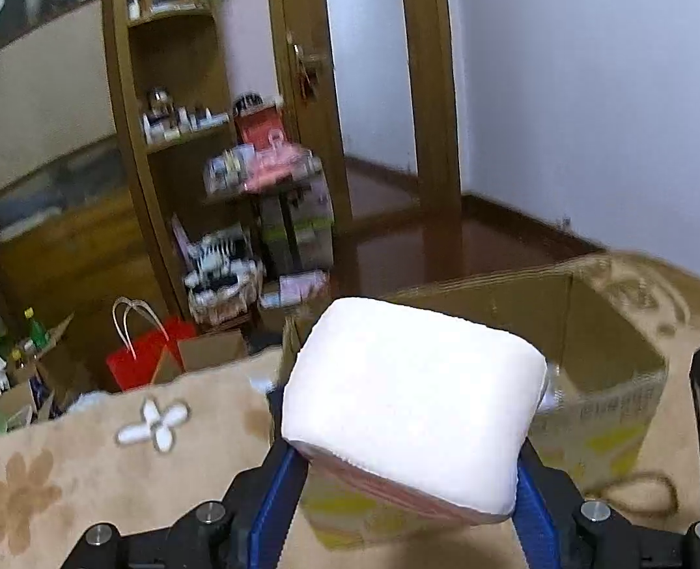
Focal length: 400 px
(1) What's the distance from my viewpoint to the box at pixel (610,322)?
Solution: 24.8 cm.
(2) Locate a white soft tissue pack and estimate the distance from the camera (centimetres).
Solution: (407,400), 9.5 cm
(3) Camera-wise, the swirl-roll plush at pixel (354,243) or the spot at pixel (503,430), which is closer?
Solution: Swirl-roll plush not found.
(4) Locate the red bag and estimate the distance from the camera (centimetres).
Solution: (147,348), 83.4 cm
